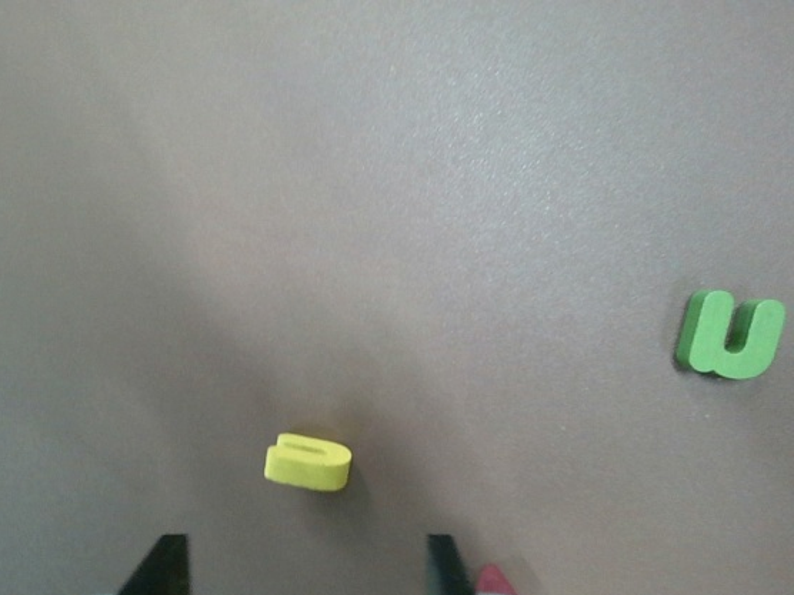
Input: If the photo were a map with north at the top, would the small yellow blocky letter at <303, 463> be north of the green foam arch letter at <734, 350>?
A: yes
B: no
Output: B
Input: If the image were mirrored left-to-right, which side would the green foam arch letter at <734, 350> be on relative to the small yellow blocky letter at <303, 463>, right or left?
A: right
B: left
Output: B
Input: To bring the green foam arch letter at <734, 350> horizontally closer to the small yellow blocky letter at <303, 463>, is moving it rightward in the image the wrong way?
A: yes
B: no
Output: A
Input: Using screen coordinates where y increases downward, is the dy needed to move a cursor from the small yellow blocky letter at <303, 463> to the green foam arch letter at <734, 350> positive or negative?
A: negative
B: positive
Output: A
